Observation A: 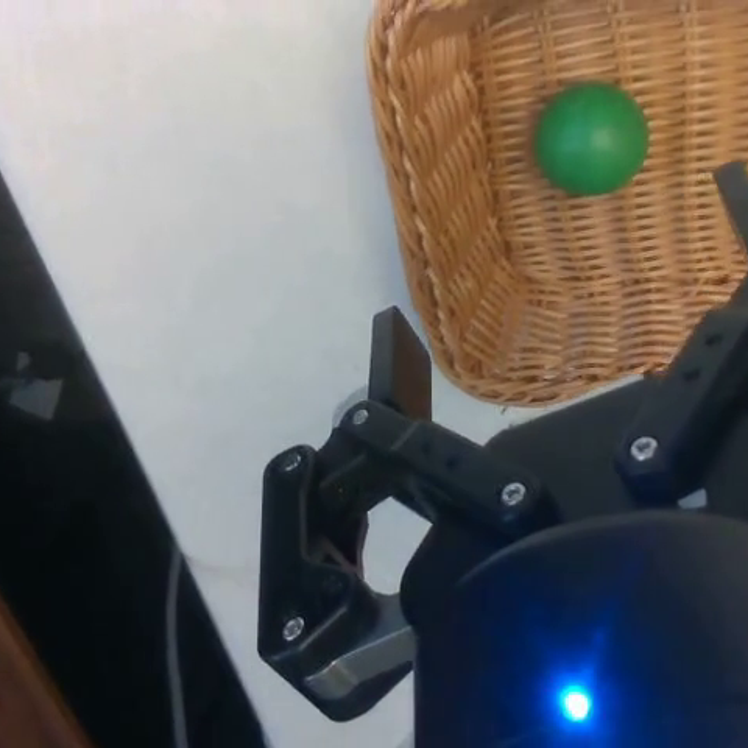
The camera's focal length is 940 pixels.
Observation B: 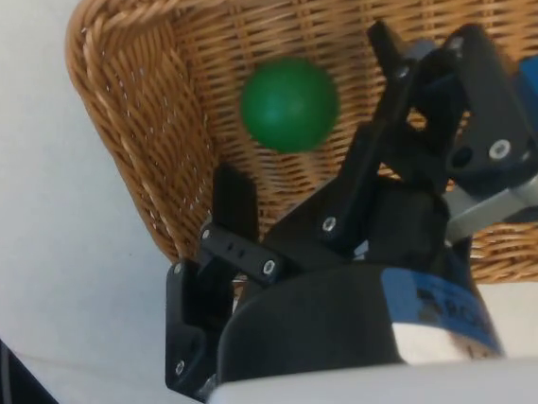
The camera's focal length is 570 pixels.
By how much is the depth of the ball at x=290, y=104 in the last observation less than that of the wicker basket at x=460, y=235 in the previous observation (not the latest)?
16.0 cm

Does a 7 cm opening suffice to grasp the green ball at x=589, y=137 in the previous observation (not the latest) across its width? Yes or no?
Yes

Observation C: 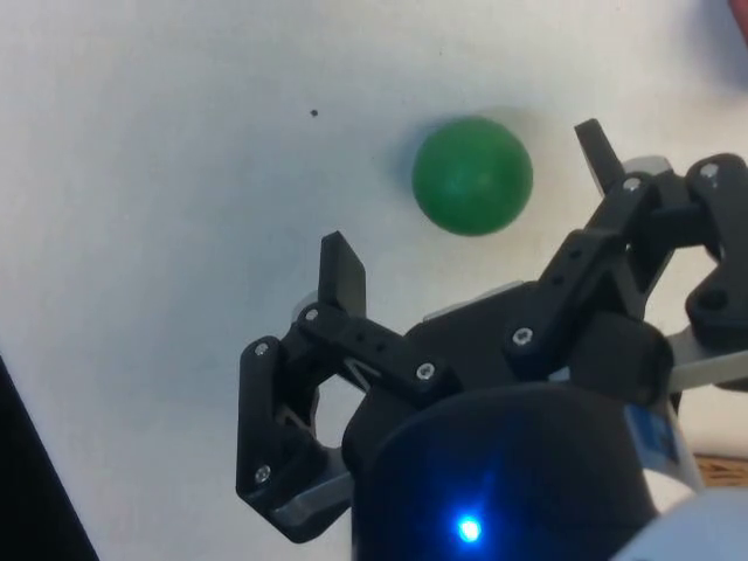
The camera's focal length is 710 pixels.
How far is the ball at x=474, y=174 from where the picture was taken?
Around 24.4 cm

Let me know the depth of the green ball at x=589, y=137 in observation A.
Around 36.2 cm

